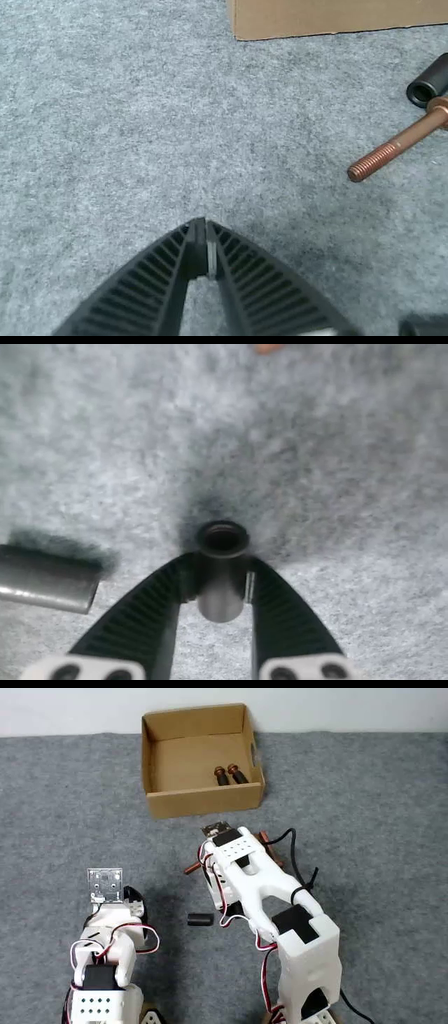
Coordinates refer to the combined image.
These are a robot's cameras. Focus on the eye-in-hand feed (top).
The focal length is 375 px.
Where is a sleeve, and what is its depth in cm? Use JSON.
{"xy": [436, 79], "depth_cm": 21.2}
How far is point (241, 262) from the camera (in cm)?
10.6
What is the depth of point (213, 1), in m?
0.27
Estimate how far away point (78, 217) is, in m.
0.19
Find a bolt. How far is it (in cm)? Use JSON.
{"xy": [404, 141], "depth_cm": 20.0}
